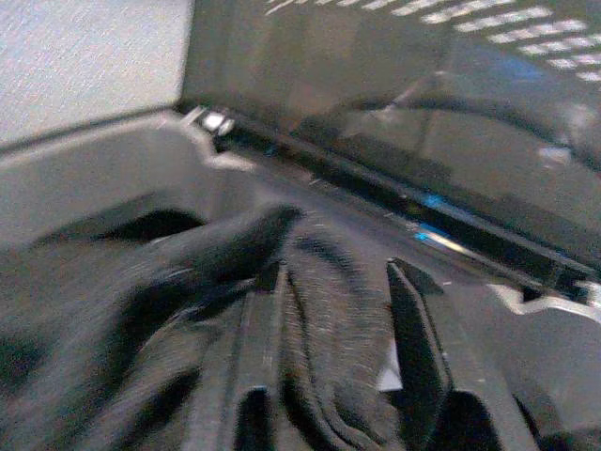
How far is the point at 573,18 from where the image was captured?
8.55 inches

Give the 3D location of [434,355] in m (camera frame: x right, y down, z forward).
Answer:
(0.026, 0.026, 0.074)

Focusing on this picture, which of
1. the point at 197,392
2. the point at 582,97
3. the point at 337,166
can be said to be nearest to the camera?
the point at 197,392

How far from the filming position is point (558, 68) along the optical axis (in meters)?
0.229

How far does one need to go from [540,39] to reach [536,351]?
0.204 metres

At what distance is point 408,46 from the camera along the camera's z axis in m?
0.266

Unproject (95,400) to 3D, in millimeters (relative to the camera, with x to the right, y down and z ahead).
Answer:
(-45, 39, 83)

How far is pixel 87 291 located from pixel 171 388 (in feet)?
0.118

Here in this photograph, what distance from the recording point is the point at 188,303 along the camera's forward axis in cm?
10.3

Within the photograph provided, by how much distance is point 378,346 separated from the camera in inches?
3.86

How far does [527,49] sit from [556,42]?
1.5cm

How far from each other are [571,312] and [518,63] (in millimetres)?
162

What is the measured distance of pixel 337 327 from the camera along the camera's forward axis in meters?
0.098

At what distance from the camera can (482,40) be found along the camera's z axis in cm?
24.3

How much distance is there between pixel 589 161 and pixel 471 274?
0.340ft

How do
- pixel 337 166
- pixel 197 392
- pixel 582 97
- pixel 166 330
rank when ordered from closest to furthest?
1. pixel 197 392
2. pixel 166 330
3. pixel 582 97
4. pixel 337 166

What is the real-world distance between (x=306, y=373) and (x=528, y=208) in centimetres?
25.0

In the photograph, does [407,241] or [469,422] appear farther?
[407,241]

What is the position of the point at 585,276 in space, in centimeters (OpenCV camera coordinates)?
(19.7, 3.8, 26.1)

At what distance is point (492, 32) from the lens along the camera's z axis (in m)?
0.238

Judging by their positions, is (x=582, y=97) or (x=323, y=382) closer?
(x=323, y=382)

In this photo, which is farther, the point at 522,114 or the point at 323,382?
the point at 522,114

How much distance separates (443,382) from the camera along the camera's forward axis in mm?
69
